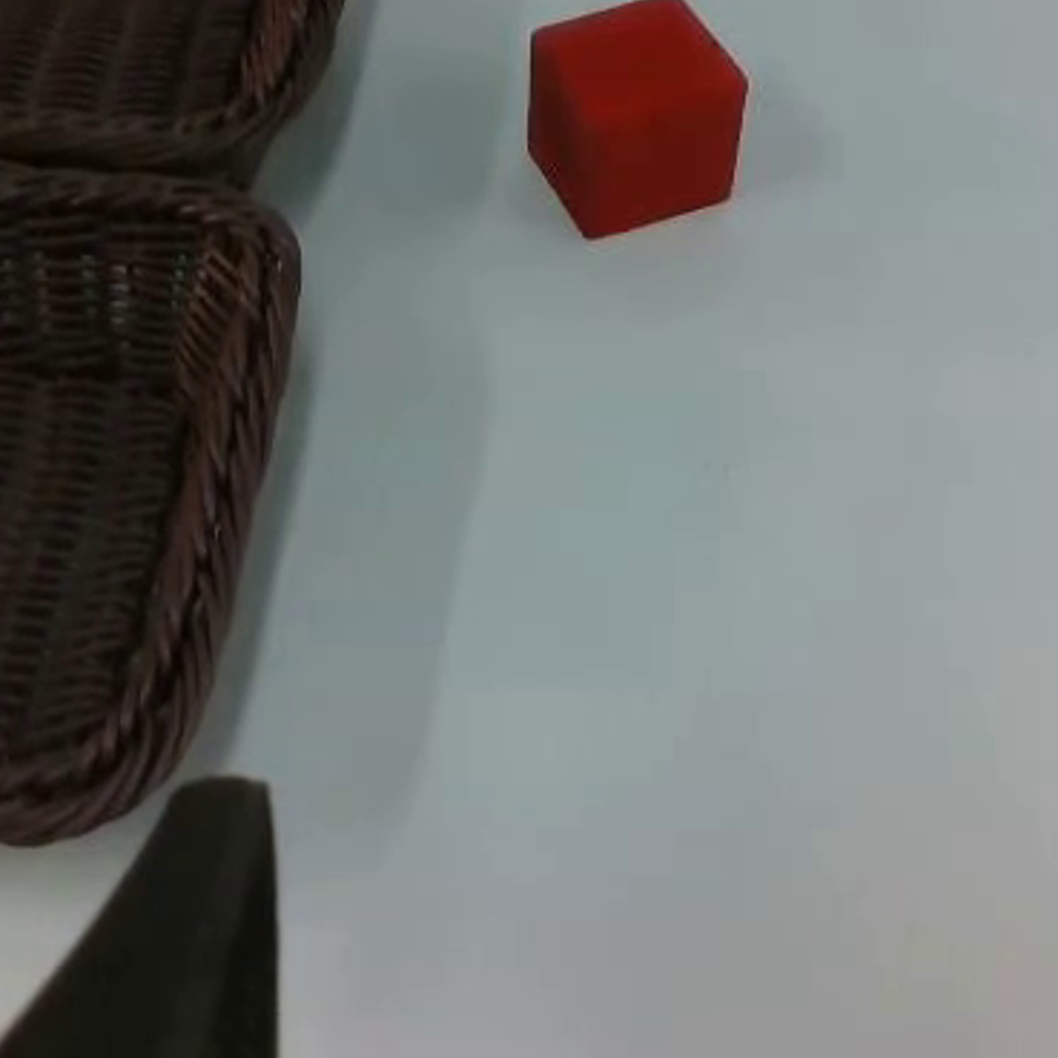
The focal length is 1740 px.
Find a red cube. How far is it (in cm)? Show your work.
Pixel: (635, 90)
Edge pixels: (527, 143), (746, 85)
Size in the image = sqrt((746 - 527)^2 + (143 - 85)^2) = 227 px
Real size: about 7.3 cm
Depth = focal length * real size / size in the image = 1740 * 7.3 / 227 = 56.0 cm
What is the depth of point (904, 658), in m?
0.44
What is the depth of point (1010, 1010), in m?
0.38
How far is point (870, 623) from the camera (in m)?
0.45
